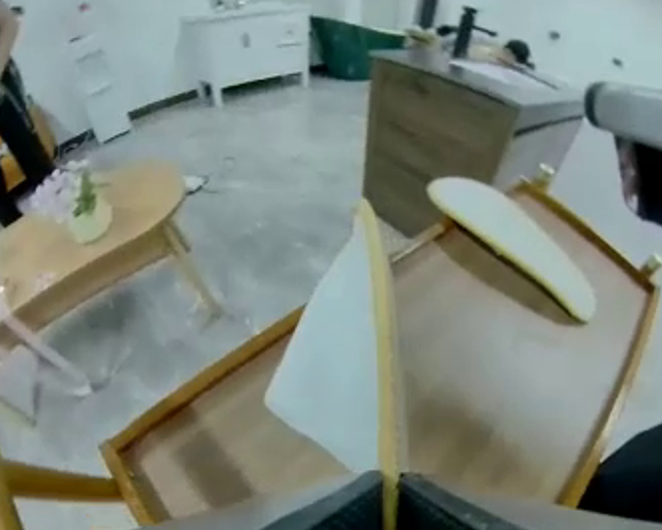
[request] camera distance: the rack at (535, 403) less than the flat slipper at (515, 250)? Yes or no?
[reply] Yes
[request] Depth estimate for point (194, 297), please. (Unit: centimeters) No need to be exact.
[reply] Roughly 116 cm.
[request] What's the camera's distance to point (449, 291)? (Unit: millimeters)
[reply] It's about 306 mm away.
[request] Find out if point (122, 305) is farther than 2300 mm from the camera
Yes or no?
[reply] No
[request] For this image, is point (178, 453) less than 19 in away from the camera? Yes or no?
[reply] Yes
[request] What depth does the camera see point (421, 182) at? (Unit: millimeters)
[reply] Somewhere near 910 mm.
